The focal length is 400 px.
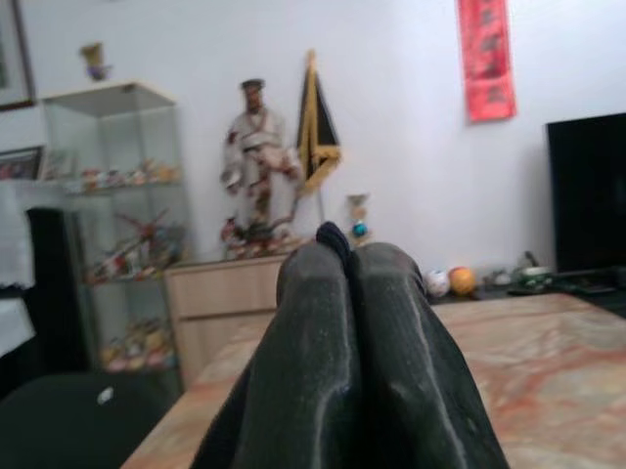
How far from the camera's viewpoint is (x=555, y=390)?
57.6 centimetres

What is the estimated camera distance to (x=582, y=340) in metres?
0.733

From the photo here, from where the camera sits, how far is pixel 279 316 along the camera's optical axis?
7.1 centimetres

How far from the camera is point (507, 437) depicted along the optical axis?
486 mm

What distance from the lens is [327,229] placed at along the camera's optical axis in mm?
101

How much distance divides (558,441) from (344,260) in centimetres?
52.4

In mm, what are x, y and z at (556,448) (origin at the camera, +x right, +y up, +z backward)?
(273, -246, -455)

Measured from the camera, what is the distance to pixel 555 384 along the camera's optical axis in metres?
0.591

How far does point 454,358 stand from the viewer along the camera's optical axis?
0.067 meters

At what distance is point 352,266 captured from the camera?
3.44 inches

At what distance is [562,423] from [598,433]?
3.6 centimetres

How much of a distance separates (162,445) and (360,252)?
24.03 inches

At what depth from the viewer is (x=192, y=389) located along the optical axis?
0.744 metres

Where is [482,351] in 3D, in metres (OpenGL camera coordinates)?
(0.306, -0.217, -0.738)

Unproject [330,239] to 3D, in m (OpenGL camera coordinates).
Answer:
(0.003, -0.001, -0.098)

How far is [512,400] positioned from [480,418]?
0.597 metres
